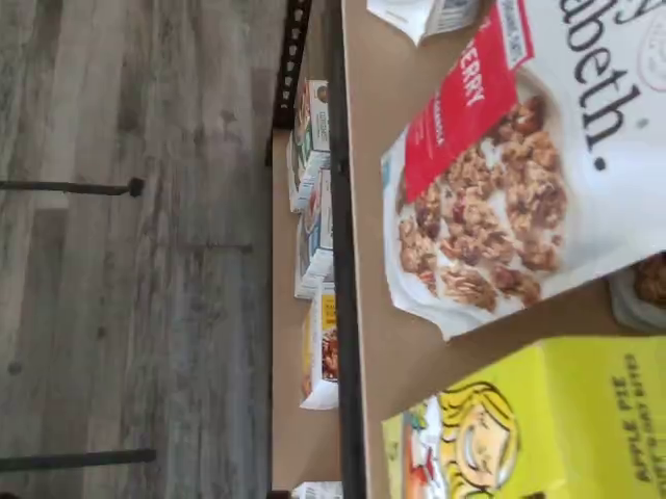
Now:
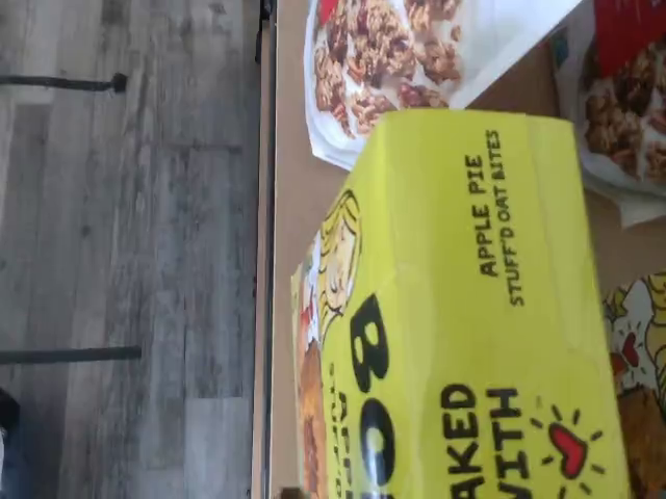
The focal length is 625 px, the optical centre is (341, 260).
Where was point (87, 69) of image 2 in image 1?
[104, 174]
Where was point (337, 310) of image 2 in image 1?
[481, 488]
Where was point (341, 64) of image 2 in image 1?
[433, 240]
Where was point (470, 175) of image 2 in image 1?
[618, 393]
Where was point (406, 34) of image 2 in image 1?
[505, 232]
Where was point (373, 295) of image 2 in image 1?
[540, 493]
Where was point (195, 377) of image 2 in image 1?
[210, 480]
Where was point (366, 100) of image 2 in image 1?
[458, 272]
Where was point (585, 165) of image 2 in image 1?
[633, 311]
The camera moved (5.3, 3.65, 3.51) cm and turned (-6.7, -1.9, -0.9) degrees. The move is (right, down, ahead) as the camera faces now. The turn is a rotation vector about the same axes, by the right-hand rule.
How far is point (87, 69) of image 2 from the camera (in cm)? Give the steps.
In image 1: (104, 174)
Lens distortion: small
Corrected for the turn = (104, 174) rotated by (6.7, 1.9, 0.9) degrees = (124, 96)
Disparity in x = 124 - 87 = 37 px
Pixels from centre = 124 - 341 = -217 px
Depth = (focal length × move right - pixels from centre × move ahead) / disparity = (625 × 5.3 - (-217) × 3.51) / 37 = (3312.5 - (-761.67)) / 37 = 4074.17 / 37 = 110.1 cm
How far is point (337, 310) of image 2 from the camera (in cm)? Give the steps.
In image 1: (481, 488)
Lens distortion: small
Corrected for the turn = (481, 488) rotated by (6.7, 1.9, 0.9) degrees = (495, 412)
Disparity in x = 495 - 337 = 158 px
Pixels from centre = 495 - 341 = 154 px
Depth = (focal length × move right - pixels from centre × move ahead) / disparity = (625 × 5.3 - 154 × 3.51) / 158 = (3312.5 - 540.54) / 158 = 2771.96 / 158 = 17.5 cm
